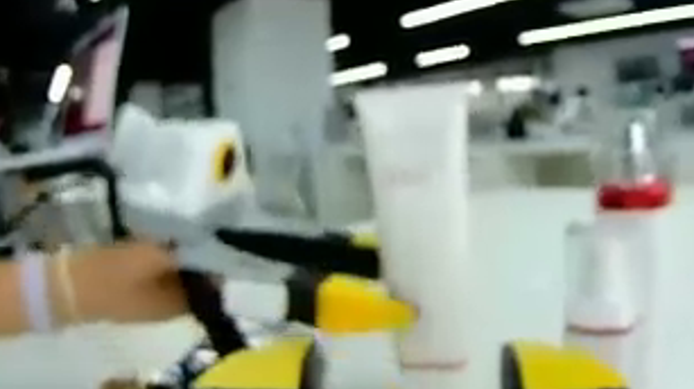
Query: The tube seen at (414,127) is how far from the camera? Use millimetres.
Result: approx. 256 mm
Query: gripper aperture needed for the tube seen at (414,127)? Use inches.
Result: approx. 2 in
